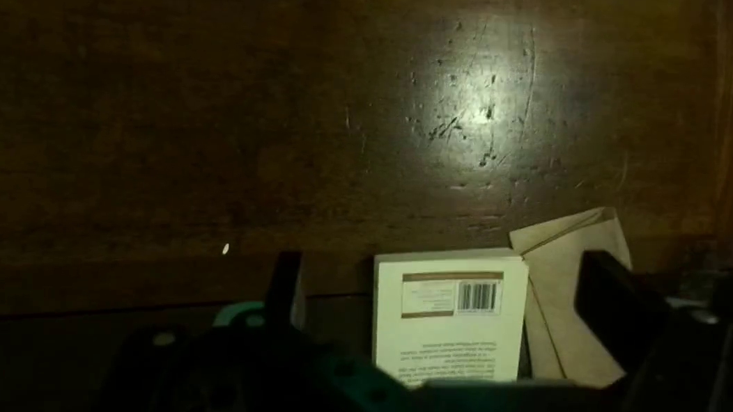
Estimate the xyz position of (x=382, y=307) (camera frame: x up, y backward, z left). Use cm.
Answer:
(-8.3, -42.0, -1.3)

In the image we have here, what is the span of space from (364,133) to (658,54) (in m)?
0.273

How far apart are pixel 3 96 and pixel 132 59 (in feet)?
0.303

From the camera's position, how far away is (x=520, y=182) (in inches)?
17.93

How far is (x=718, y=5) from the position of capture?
0.467 m

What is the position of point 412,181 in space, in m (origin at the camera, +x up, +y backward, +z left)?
(0.020, -0.433, -0.039)

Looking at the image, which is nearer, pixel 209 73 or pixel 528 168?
pixel 209 73

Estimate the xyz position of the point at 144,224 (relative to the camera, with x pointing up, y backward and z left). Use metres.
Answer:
(-0.014, -0.391, 0.172)

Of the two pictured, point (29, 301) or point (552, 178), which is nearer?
point (29, 301)

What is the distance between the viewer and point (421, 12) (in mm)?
410

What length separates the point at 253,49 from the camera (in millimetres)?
387

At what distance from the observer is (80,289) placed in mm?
387

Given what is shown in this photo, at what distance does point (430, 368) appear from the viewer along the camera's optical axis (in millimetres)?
442

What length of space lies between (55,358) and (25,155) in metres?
0.158

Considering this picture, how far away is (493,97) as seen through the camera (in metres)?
0.436

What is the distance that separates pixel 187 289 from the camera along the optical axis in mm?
405

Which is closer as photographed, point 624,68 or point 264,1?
point 264,1

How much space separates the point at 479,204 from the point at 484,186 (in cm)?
1.6

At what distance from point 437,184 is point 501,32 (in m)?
0.136

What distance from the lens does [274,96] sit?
0.396m

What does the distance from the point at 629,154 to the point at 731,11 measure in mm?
154
